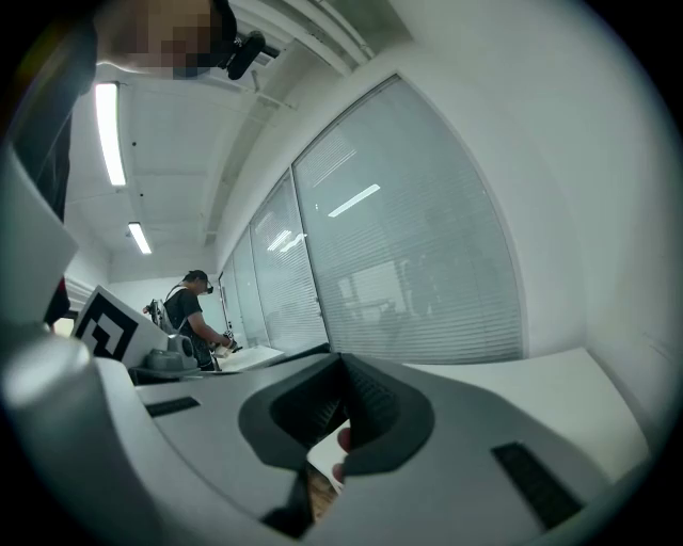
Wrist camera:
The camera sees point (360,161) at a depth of 79.1 cm.
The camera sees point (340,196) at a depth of 89.5 cm.
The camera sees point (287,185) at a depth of 125.2 cm.
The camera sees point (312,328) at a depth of 115.0 cm.
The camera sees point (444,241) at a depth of 57.9 cm.
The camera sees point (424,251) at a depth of 63.5 cm.
